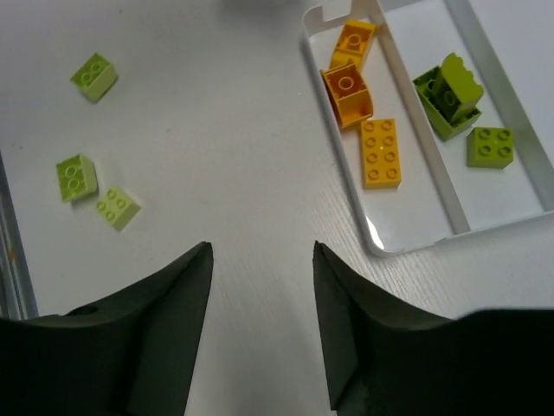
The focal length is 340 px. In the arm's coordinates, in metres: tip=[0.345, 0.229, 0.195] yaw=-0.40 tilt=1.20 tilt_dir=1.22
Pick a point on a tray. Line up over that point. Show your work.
Tray: at (445, 199)
Where the gripper would land: (295, 287)
Gap right in the image ≈ 0.140 m
Gap up in the image ≈ 0.077 m
Image right, in the arm's axes = (cos(yaw), sin(yaw)) = (cos(-0.40), sin(-0.40)) = (0.921, -0.389)
Image up, in the arm's axes = (-sin(yaw), cos(yaw)) = (0.389, 0.921)
Move = gap right * image right + gap up * image up = 0.140 * (0.921, -0.389) + 0.077 * (0.389, 0.921) = (0.159, 0.016) m
Target = tip + move = (0.345, 0.229) + (0.159, 0.016) = (0.504, 0.245) m
Length of the move = sqrt(0.159^2 + 0.016^2) = 0.160 m
Lined up already (within 0.02 m)? 0.160 >= 0.02, so no
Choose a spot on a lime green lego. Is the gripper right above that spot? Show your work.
Lime green lego: at (95, 78)
Where the gripper would land: (295, 287)
Gap right in the image ≈ -0.234 m
Gap up in the image ≈ 0.242 m
Image right, in the arm's axes = (cos(yaw), sin(yaw)) = (cos(-0.40), sin(-0.40)) = (0.921, -0.389)
Image up, in the arm's axes = (-sin(yaw), cos(yaw)) = (0.389, 0.921)
Move = gap right * image right + gap up * image up = -0.234 * (0.921, -0.389) + 0.242 * (0.389, 0.921) = (-0.121, 0.314) m
Target = tip + move = (0.345, 0.229) + (-0.121, 0.314) = (0.224, 0.543) m
Length of the move = sqrt((-0.121)^2 + 0.314^2) = 0.337 m
Lined up (within 0.02 m)? 0.337 >= 0.02, so no
